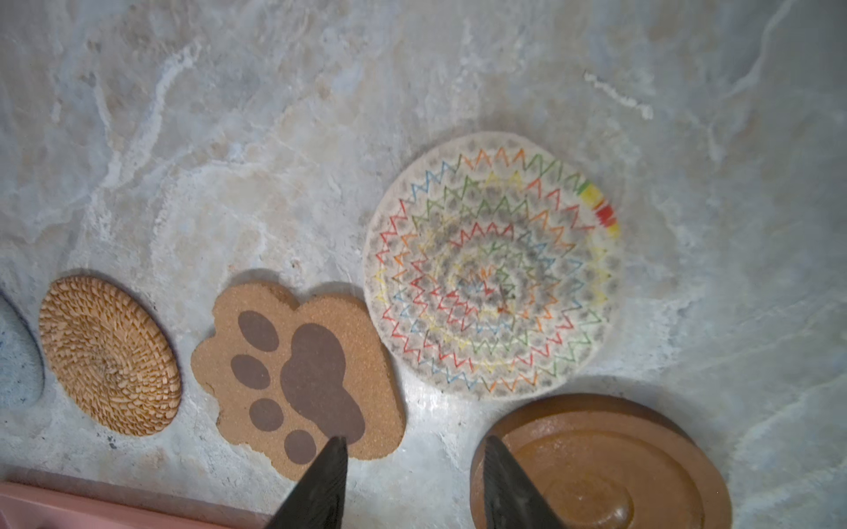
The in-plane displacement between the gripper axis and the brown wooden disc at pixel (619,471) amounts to 0.095 meters right and 0.047 meters down.
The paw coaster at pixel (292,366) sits 0.096 meters from the gripper's fingertips.
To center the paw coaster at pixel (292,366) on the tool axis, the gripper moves 0.066 meters left and 0.026 meters down.
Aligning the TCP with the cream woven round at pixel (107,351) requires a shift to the left.
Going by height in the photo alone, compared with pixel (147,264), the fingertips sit lower.
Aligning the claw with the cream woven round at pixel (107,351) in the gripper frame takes 0.200 meters left and 0.038 meters down.
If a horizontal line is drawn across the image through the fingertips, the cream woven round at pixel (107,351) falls above it.
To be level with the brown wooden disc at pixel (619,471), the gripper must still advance 0.024 meters.
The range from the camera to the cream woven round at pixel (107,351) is 0.194 meters.
